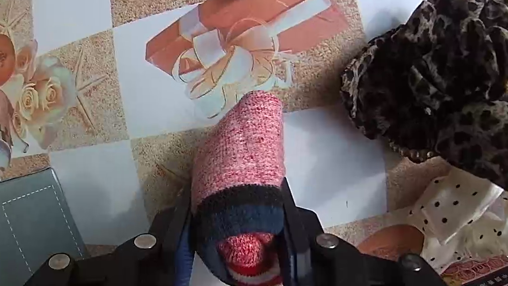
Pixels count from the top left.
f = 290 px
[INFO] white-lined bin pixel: no white-lined bin visible
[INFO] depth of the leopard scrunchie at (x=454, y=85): 87 mm
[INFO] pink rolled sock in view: yep
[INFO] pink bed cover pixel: pink bed cover not found
